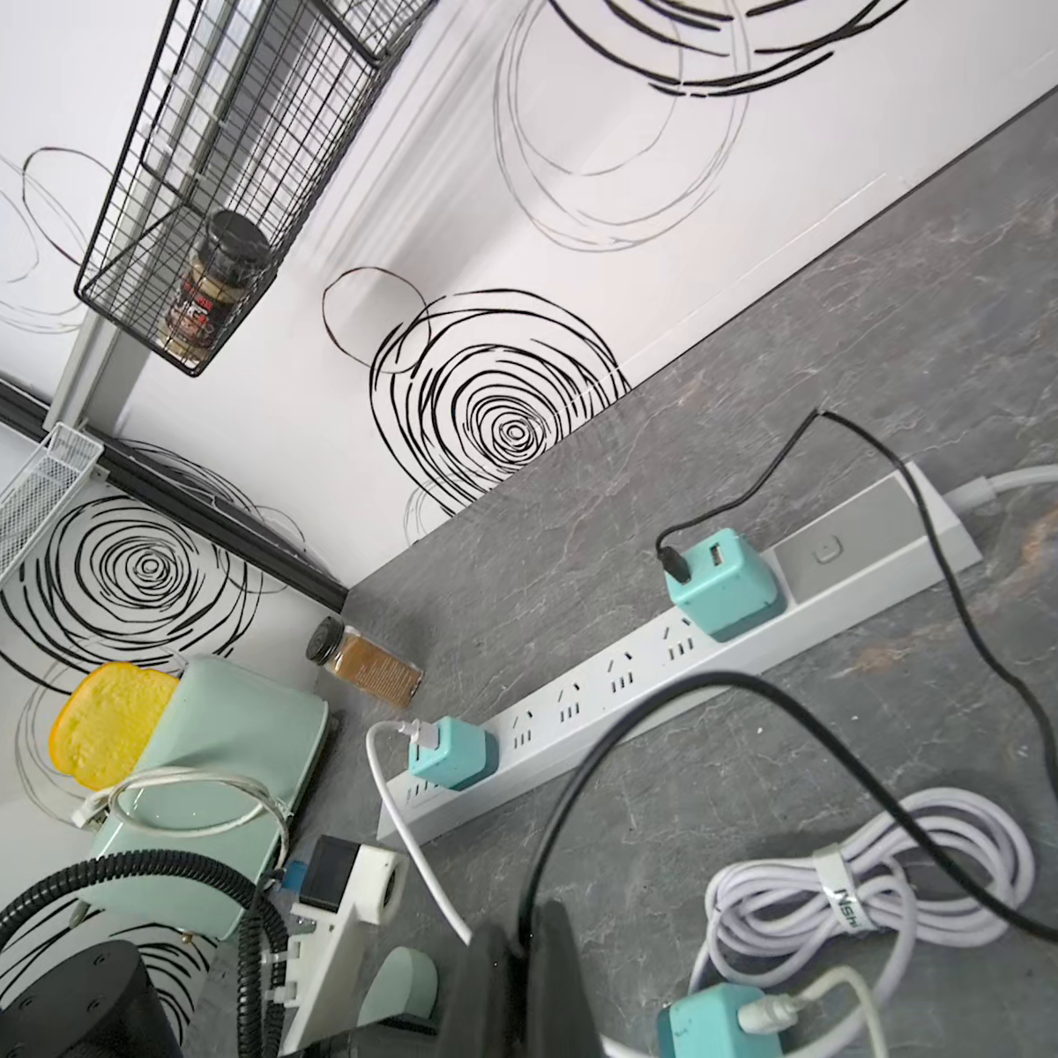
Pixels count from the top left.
### camera frame: the location of the power strip at (855, 563) relative to the light-teal cube charger at (732, 597), as left/right, up/down, forward/back distances?
5.9 centimeters right, then 1.7 centimeters up, then 0.9 centimeters back

### Is the width of the light-teal cube charger under 2 centimeters? Return a boolean.
false

